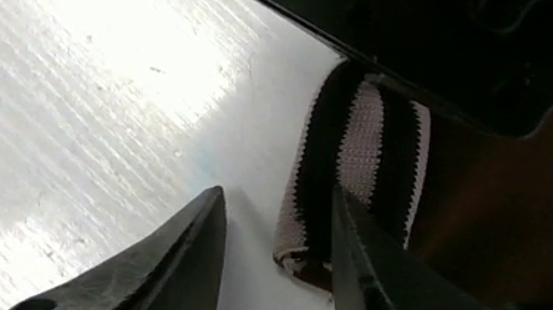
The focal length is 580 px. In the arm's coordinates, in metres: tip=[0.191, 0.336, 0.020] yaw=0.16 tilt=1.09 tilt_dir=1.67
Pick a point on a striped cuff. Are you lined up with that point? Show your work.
Striped cuff: at (366, 158)
Where the gripper would land if it went straight down: (274, 207)
Gap right in the image ≈ 0.023 m
Gap up in the image ≈ 0.011 m
Image right, in the arm's axes = (cos(yaw), sin(yaw)) = (cos(0.16), sin(0.16)) = (0.987, 0.159)
Image up, in the arm's axes = (-sin(yaw), cos(yaw)) = (-0.159, 0.987)
Move = gap right × image right + gap up × image up = 0.023 × (0.987, 0.159) + 0.011 × (-0.159, 0.987) = (0.021, 0.015) m
New position = tip + move = (0.191, 0.336) + (0.021, 0.015) = (0.212, 0.351) m
Distance to move = √(0.021² + 0.015²) = 0.026 m
Lined up (within 0.02 m)? 0.026 ≥ 0.02, so no
